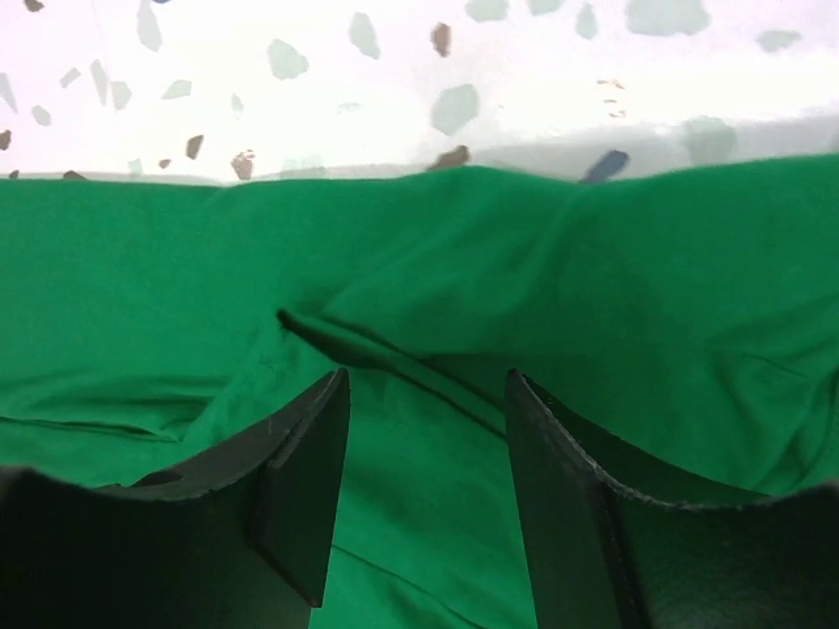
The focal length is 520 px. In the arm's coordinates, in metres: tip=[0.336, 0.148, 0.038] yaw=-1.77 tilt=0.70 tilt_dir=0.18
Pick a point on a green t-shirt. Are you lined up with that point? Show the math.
Green t-shirt: pixel (669, 302)
Spot straight below the gripper: (438, 370)
Offset right in the image: about 0.062 m
Offset up in the image: about 0.028 m
Image right, in the arm's axes = (cos(yaw), sin(yaw)) = (cos(-1.77), sin(-1.77)) = (-0.198, -0.980)
Image up, in the arm's axes = (-sin(yaw), cos(yaw)) = (0.980, -0.198)
Move = offset right * image right + offset up * image up = 0.062 * (-0.198, -0.980) + 0.028 * (0.980, -0.198) = (0.015, -0.066) m
Target = tip + move = (0.336, 0.148) + (0.015, -0.066) = (0.351, 0.082) m
Distance to move = sqrt(0.015^2 + (-0.066)^2) = 0.068 m
Lined up (within 0.02 m)? 0.068 >= 0.02, so no
